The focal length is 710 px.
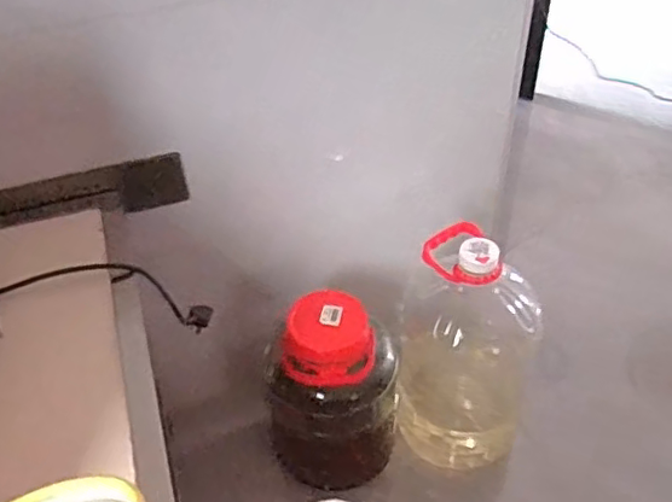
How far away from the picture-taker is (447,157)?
1201 millimetres

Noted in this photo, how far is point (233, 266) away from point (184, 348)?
17.4 cm

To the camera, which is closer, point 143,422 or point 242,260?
point 143,422

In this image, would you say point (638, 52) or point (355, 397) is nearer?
point (355, 397)

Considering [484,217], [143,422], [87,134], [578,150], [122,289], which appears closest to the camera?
[143,422]

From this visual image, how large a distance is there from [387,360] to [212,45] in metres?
0.54

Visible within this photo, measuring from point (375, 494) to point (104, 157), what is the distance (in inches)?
29.55

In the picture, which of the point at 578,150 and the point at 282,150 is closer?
the point at 282,150

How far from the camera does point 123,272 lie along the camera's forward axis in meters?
0.89

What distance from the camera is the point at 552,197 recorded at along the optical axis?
7.077 ft

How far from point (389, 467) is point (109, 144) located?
29.55 inches

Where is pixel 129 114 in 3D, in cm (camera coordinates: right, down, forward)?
(-29.5, -19.6, 101.1)

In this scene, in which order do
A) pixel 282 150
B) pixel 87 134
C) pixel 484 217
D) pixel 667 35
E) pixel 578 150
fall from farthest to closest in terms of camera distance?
1. pixel 578 150
2. pixel 667 35
3. pixel 484 217
4. pixel 282 150
5. pixel 87 134

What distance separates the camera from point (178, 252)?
1.13 metres

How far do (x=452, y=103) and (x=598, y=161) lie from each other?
1.08 m

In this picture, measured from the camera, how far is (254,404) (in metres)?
1.28

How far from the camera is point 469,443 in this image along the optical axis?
130.8 cm

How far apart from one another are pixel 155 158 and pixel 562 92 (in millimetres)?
1405

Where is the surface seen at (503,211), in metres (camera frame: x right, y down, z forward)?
(0.531, -0.124, 2.240)

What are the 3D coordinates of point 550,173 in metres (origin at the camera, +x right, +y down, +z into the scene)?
(0.650, -0.236, 2.142)

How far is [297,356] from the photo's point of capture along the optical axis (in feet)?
3.57

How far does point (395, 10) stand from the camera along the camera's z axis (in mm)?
1052

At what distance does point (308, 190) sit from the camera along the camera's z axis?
1182mm
